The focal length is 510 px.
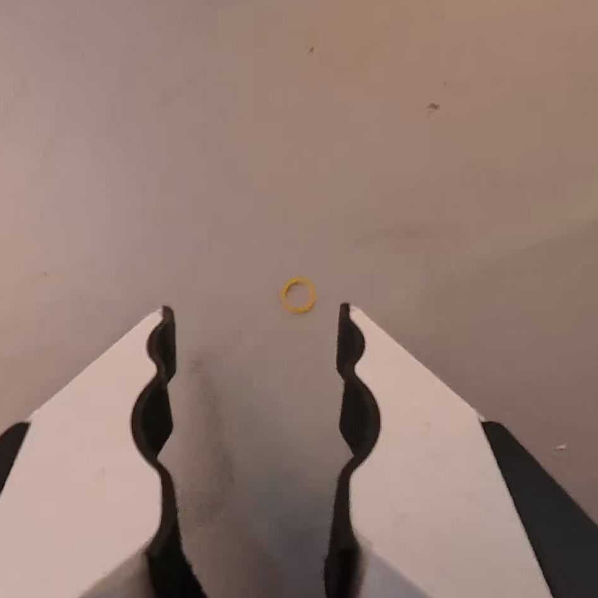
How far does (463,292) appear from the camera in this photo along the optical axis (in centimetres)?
20.0

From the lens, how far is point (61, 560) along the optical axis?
0.201ft

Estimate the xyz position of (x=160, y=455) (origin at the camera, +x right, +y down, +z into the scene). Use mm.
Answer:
(-48, 55, 166)

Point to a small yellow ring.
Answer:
(297, 295)

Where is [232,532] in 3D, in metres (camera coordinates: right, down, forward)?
(-0.024, 0.082, 0.166)

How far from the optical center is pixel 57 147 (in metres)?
0.179

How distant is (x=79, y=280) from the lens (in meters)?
0.172

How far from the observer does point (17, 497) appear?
7.0 cm

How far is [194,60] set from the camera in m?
0.196

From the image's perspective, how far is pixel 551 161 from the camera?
0.218 metres

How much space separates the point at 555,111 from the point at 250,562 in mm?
208

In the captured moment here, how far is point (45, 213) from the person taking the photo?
0.174 meters
